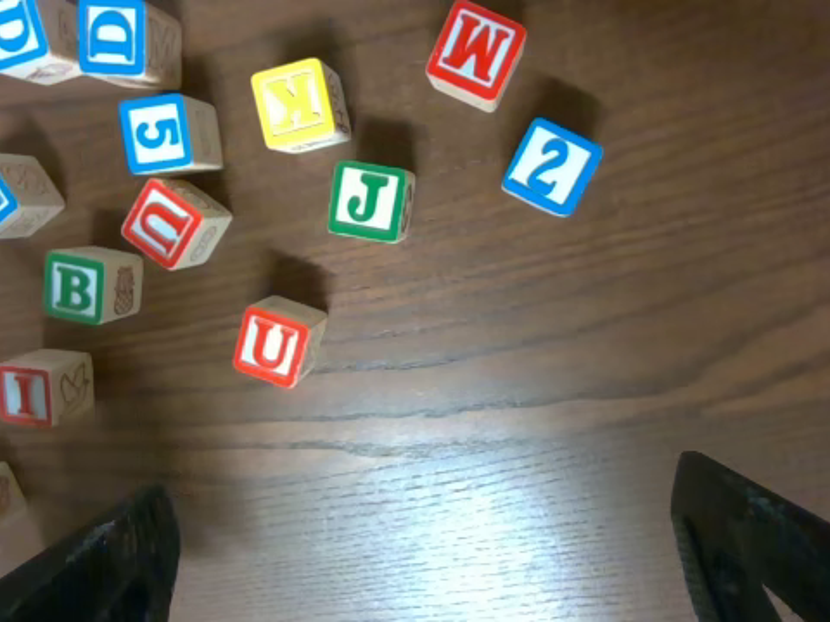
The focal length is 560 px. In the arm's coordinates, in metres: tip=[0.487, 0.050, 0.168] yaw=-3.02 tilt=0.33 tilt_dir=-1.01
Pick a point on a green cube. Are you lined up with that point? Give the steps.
Green cube: at (370, 189)
Going straight down, the gripper lands at: (461, 334)
Gap right in the picture ≈ -0.035 m
Gap up in the picture ≈ 0.065 m
Picture right, in the arm's axes = (cos(yaw), sin(yaw)) = (cos(-3.02), sin(-3.02)) = (-0.993, -0.121)
Picture up, in the arm's axes = (-sin(yaw), cos(yaw)) = (0.121, -0.993)
Move = gap right * picture right + gap up * picture up = -0.035 * (-0.993, -0.121) + 0.065 * (0.121, -0.993) = (0.043, -0.060) m
New position = tip + move = (0.487, 0.050) + (0.043, -0.060) = (0.530, -0.010) m
Distance to move = sqrt(0.043^2 + (-0.060)^2) = 0.074 m
Lined up (within 0.02 m)? 0.074 >= 0.02, so no
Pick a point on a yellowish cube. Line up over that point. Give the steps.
Yellowish cube: at (298, 87)
Going straight down, the gripper lands at: (461, 334)
Gap right in the picture ≈ -0.065 m
Gap up in the picture ≈ 0.106 m
Picture right, in the arm's axes = (cos(yaw), sin(yaw)) = (cos(-3.02), sin(-3.02)) = (-0.993, -0.121)
Picture up, in the arm's axes = (-sin(yaw), cos(yaw)) = (0.121, -0.993)
Move = gap right * picture right + gap up * picture up = -0.065 * (-0.993, -0.121) + 0.106 * (0.121, -0.993) = (0.077, -0.097) m
New position = tip + move = (0.487, 0.050) + (0.077, -0.097) = (0.564, -0.047) m
Distance to move = sqrt(0.077^2 + (-0.097)^2) = 0.124 m
Lined up to begin with (within 0.02 m)? 0.124 >= 0.02, so no
